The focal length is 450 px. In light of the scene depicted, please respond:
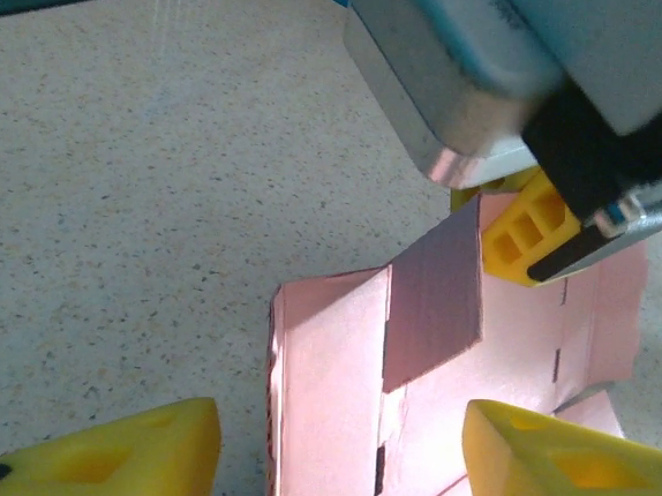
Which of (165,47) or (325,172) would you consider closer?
(325,172)

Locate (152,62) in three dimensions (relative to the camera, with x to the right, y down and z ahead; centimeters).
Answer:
(-14.7, -15.2, 37.1)

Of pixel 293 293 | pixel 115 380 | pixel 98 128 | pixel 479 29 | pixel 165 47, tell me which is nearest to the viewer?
pixel 479 29

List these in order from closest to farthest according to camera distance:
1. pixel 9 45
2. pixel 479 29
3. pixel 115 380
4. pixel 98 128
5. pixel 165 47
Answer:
pixel 479 29 < pixel 115 380 < pixel 98 128 < pixel 9 45 < pixel 165 47

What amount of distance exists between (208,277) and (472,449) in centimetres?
18.8

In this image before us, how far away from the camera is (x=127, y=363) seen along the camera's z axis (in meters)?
0.201

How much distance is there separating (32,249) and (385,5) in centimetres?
22.4

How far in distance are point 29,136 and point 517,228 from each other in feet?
0.925

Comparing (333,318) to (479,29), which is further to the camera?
(333,318)

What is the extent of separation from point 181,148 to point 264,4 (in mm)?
312

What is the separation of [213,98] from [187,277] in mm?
184

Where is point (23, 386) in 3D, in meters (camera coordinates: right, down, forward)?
(-0.125, 0.057, 0.181)

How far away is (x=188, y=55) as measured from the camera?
39.7cm

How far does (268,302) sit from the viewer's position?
25.0 cm

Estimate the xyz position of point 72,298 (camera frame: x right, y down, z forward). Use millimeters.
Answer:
(-124, 24, 213)

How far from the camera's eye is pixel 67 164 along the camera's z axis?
0.267 m

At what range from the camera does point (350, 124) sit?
0.413m

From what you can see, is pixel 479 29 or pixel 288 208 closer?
pixel 479 29

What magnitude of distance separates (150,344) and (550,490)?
0.191 meters

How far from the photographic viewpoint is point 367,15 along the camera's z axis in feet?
0.247

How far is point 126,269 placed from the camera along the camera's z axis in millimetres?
234

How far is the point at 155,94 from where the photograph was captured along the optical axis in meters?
0.343

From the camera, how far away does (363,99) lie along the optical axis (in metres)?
0.455
